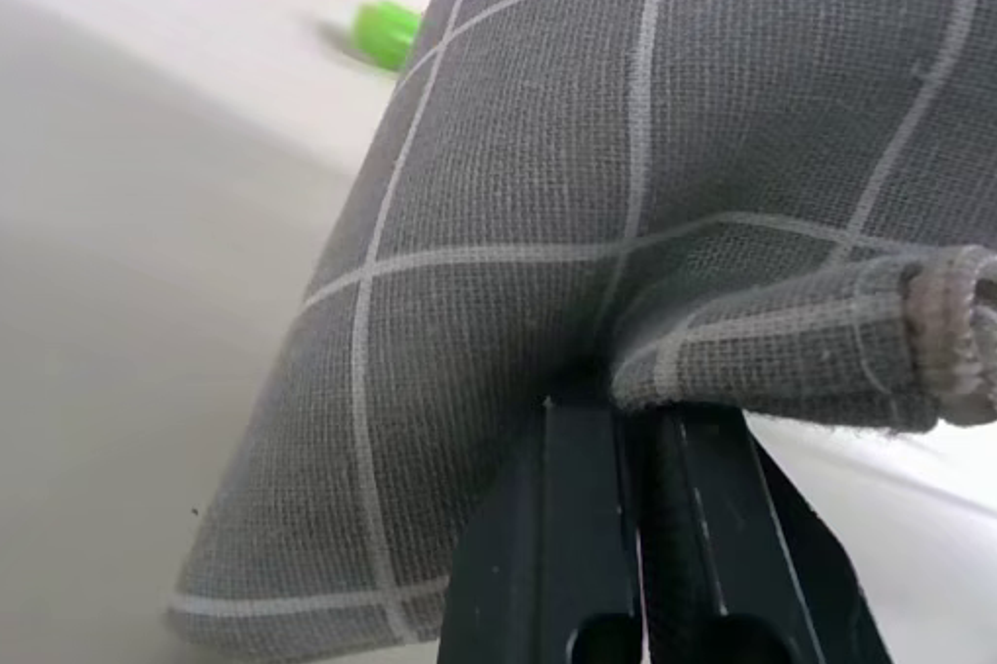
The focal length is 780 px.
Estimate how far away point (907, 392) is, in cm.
6.2
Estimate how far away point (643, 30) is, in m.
0.085
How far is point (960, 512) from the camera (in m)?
0.305
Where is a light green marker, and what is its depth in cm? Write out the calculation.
Pixel: (384, 34)
Opposite edges: (372, 64), (393, 1)
Span in the image = sqrt((393 - 372)**2 + (64 - 1)**2) = 66 px
Real span ~ 2.6 cm
Distance = focal length * real span / span in the image = 780 * 2.6 / 66 = 30.7 cm
